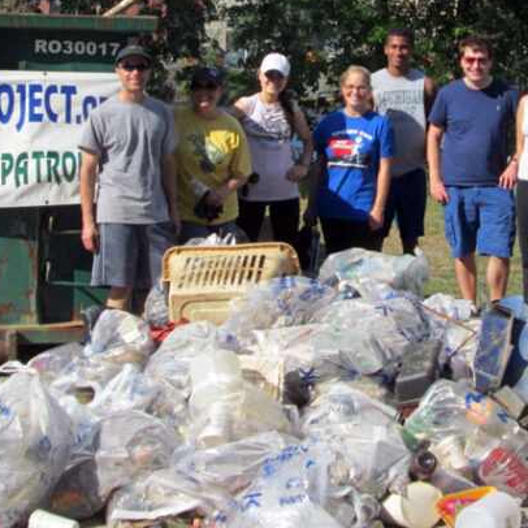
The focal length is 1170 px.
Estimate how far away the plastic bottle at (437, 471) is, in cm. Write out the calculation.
Opposite edges: (410, 458), (471, 487)
Real span ≈ 24.2 cm
Span in the image = √((471 − 410)² + (487 − 458)²) = 68 px
Distance = focal length × real span / span in the image = 1170 × 24.2 / 68 = 416.4 cm
